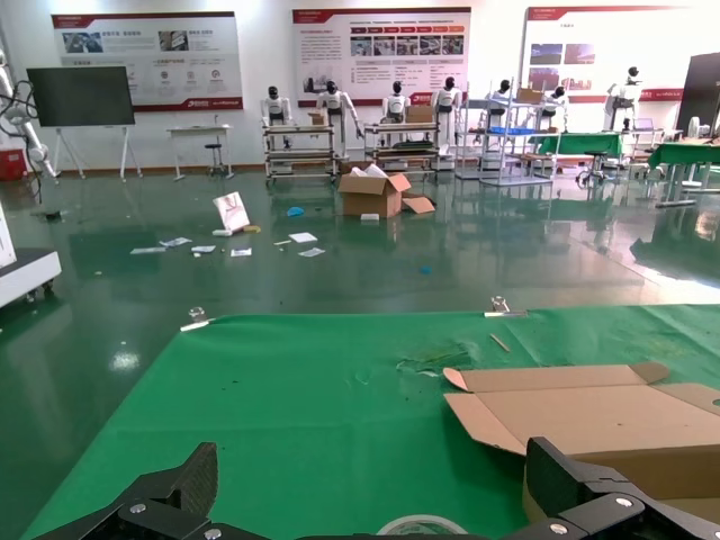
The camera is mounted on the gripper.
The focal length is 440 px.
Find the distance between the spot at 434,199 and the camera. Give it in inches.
About 192in
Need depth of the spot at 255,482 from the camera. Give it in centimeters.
About 44cm
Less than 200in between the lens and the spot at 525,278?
Yes
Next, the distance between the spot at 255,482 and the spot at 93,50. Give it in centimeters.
About 655cm
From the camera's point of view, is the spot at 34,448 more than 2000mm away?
No
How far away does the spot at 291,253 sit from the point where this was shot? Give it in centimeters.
About 334cm
